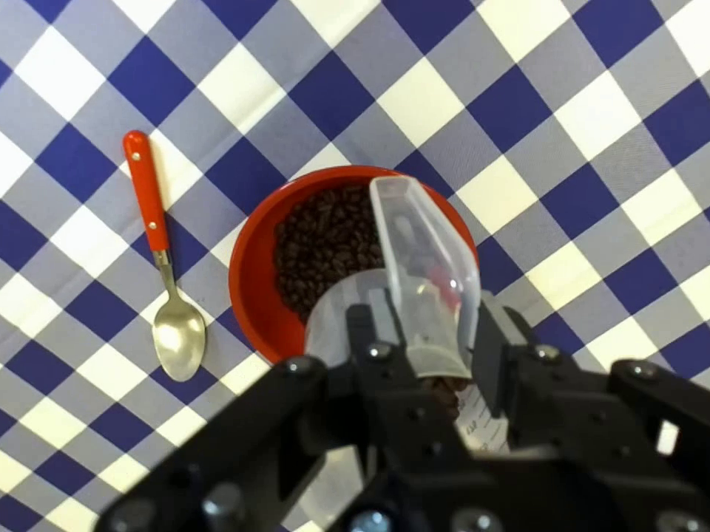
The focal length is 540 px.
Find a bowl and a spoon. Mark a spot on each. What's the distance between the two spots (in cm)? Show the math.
Bowl: pixel (259, 295), depth ≈ 40.0 cm
Spoon: pixel (160, 258), depth ≈ 41.2 cm
Gap across the image ≈ 8.2 cm
Depth gap = 41.2 − 40.0 = 1.2 cm
Straight-line distance = √(gap across the image² + depth gap²) = √(8.2² + 1.2²) = 8.3 cm
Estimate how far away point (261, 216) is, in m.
0.35
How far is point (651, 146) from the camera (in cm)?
38.1
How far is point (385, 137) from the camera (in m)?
0.38
